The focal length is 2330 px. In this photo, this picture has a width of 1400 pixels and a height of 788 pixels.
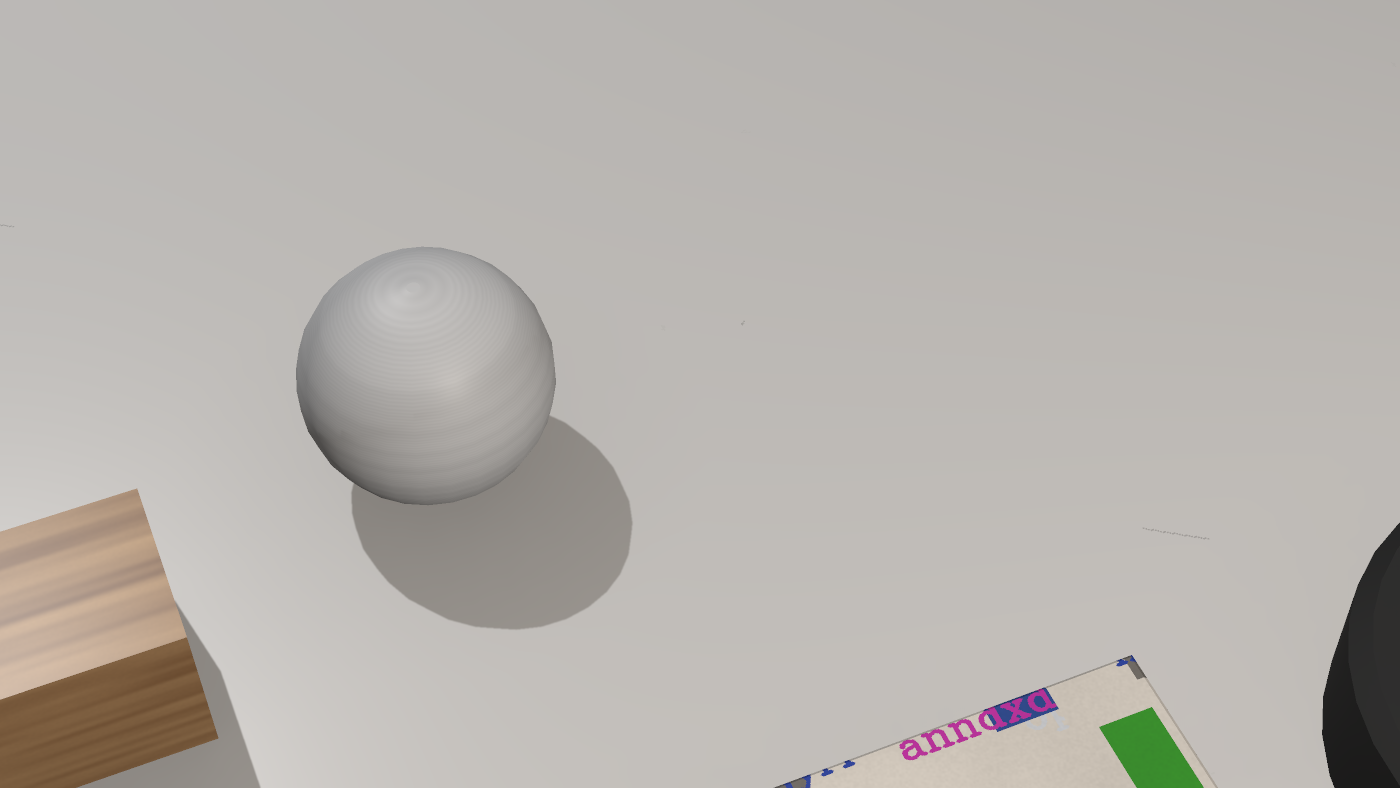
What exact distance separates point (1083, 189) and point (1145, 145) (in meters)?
0.024

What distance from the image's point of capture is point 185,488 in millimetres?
529

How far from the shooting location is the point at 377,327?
0.487 meters

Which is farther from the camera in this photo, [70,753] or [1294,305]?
[1294,305]

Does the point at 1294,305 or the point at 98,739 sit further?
the point at 1294,305

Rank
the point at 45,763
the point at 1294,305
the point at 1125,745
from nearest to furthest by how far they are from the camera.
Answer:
the point at 1125,745
the point at 45,763
the point at 1294,305

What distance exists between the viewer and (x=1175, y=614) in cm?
50.3

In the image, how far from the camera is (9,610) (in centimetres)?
46.2

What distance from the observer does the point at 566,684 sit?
493 mm

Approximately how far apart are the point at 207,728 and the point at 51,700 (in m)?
0.038

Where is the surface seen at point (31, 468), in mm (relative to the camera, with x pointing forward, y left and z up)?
(534, 153, -17)

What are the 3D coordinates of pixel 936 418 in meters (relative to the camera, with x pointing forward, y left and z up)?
(0.540, -0.055, -0.006)

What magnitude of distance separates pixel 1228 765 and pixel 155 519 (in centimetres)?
24.0

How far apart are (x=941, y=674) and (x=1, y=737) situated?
19.2 centimetres

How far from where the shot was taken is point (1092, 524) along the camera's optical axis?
1.704 ft

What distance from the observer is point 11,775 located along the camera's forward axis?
0.467 m

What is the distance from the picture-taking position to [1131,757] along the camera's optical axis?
43.6 cm

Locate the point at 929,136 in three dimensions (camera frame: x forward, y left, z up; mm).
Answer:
(602, -59, 67)

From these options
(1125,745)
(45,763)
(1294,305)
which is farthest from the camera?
(1294,305)

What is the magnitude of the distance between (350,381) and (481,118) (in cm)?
14.0

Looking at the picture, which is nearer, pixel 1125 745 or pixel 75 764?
pixel 1125 745

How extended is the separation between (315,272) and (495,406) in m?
0.102

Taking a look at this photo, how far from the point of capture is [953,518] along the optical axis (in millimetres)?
521
